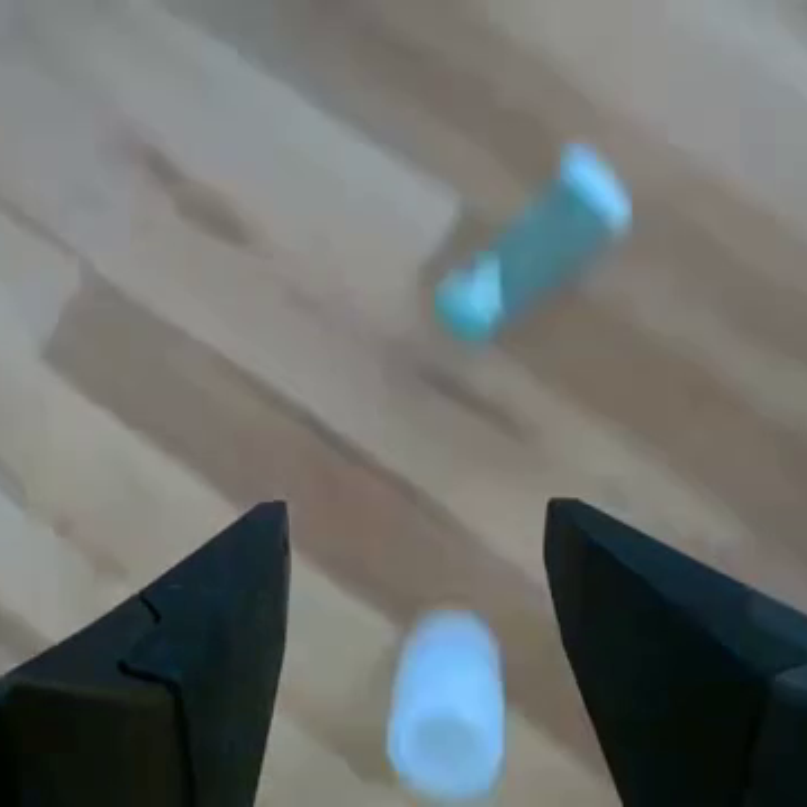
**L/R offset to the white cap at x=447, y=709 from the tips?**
right: 0.013 meters

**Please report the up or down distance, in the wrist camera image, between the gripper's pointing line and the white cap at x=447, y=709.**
down: 0.089 meters

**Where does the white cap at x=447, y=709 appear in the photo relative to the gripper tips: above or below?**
below

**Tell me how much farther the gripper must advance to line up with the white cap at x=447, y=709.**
0.057 meters

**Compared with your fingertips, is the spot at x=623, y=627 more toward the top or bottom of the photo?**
bottom

